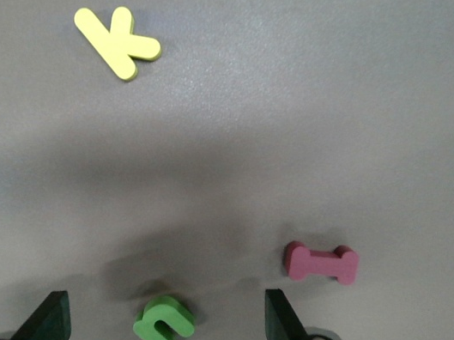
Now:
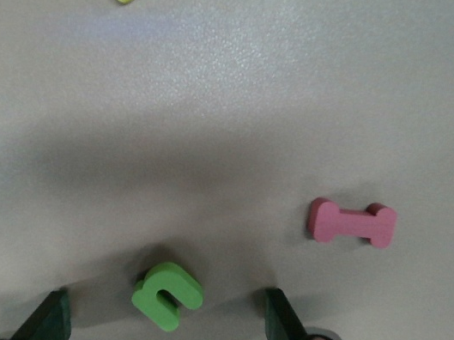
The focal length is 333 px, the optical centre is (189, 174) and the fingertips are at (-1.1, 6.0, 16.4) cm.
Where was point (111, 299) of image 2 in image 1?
[113, 321]
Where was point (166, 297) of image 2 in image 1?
[163, 327]
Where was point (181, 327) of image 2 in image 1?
out of view
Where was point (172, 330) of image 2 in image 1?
out of view
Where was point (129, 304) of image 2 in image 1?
[129, 330]
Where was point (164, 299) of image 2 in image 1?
[161, 330]
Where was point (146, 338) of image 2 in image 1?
out of view
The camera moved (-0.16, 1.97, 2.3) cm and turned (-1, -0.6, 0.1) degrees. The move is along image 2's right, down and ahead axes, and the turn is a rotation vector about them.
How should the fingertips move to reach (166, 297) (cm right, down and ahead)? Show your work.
Same point in image 1: (163, 327)
Lens distortion: small
Without the rotation = (163, 327) rotated by (1, 0.6, -0.1) degrees = (167, 320)
Disparity in y = 320 - 297 = 23 px
Pixels from centre = 320 - 174 = 146 px
Depth = (focal length · move down - pixels from centre · move ahead) / disparity = (333 · 1.97 - 146 · 2.3) / 23 = (656.01 - 335.8) / 23 = 320.21 / 23 = 13.9 cm
Right of the camera = (x - centre x) · depth / focal length = (166 - 189) · 13.9 / 333 = -1.0 cm
Down from the camera = (y - centre y) · depth / focal length = (297 - 174) · 13.9 / 333 = 5.1 cm
From the fingertips = (right, down, depth) - fingertips = (-1.0, 5.1, 13.9) - (-1.1, 6.0, 16.4) = (0.1, -0.9, -2.5) cm
Between the fingers? maybe
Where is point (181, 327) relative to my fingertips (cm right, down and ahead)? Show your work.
Same point in image 1: out of view, so can't triangulate
Estimated depth ≈ 14.7 cm
Right of the camera = (x - centre x) · depth / focal length = (181 - 189) · 14.7 / 333 = -0.4 cm
Down from the camera = (y - centre y) · depth / focal length = (327 - 174) · 14.7 / 333 = 6.8 cm
From the fingertips = (right, down, depth) - fingertips = (-0.4, 6.8, 14.7) - (-1.1, 6.0, 16.4) = (0.7, 0.8, -1.7) cm
Between the fingers? yes
